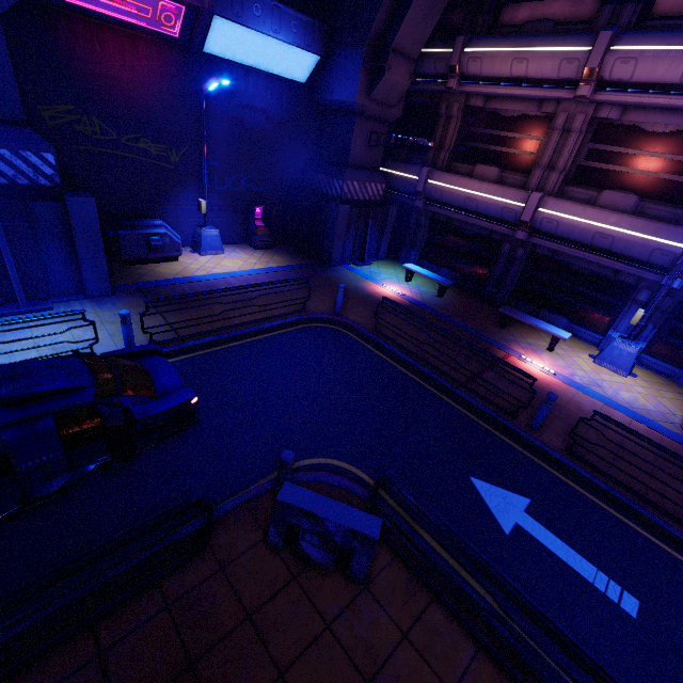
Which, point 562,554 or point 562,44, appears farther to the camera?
point 562,44

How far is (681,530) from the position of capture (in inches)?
256

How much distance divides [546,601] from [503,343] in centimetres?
845

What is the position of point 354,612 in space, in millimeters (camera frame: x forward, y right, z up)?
(4457, 174, -3531)

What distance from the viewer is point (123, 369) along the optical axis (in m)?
5.62

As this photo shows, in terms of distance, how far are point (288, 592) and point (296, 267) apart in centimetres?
1252

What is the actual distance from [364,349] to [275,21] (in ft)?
39.6

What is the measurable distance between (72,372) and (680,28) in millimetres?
17603

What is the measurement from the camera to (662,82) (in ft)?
32.9

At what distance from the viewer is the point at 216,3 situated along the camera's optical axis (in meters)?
10.8

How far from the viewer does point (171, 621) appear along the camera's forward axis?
4055 millimetres

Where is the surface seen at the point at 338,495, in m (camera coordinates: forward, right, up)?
(5.86, -0.05, -2.65)

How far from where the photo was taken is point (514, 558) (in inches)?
223

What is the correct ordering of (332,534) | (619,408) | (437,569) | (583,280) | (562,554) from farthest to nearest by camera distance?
(583,280) → (619,408) → (562,554) → (437,569) → (332,534)

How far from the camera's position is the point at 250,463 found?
20.8ft

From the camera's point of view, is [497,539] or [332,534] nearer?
[332,534]

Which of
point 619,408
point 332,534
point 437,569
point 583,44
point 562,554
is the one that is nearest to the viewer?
point 332,534

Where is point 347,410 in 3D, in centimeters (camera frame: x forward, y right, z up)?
(803, 14, -162)

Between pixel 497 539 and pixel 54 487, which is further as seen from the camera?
pixel 497 539

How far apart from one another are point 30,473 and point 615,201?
16.7 metres

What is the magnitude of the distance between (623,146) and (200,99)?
1506cm

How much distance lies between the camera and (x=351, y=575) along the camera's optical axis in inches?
185

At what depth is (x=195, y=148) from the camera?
13.3m
